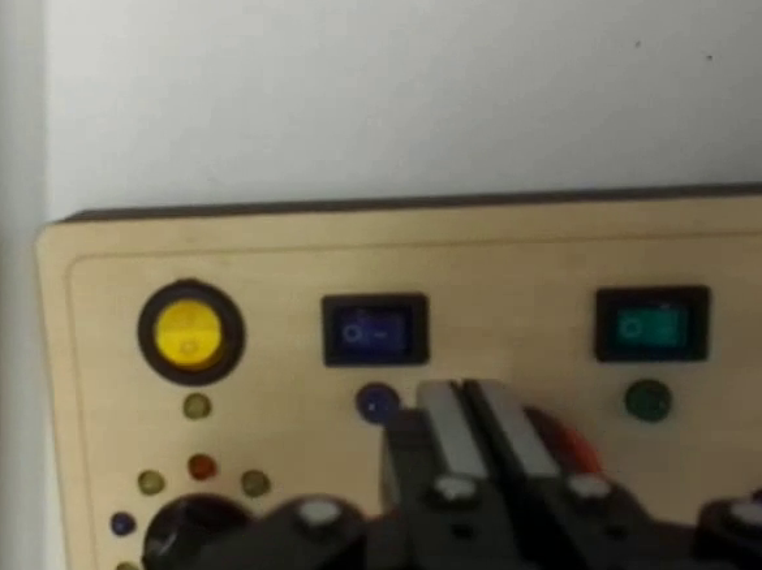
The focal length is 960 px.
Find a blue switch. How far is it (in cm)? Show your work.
Position in the image: (374, 332)
Edges: (323, 330), (427, 330)
Span in the image = 427 − 323 = 104 px
Physical span ≈ 2.1 cm
Distance from the camera = focal length × physical span ÷ span in the image = 960 × 2.1 ÷ 104 = 19.4 cm
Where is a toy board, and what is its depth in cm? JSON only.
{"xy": [513, 323], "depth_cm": 18.7}
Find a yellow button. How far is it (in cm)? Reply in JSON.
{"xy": [190, 335], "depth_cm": 19.5}
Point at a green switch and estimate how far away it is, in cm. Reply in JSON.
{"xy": [651, 323], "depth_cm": 18.3}
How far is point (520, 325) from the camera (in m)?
0.187
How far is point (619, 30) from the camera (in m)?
0.201
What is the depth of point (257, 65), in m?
0.213
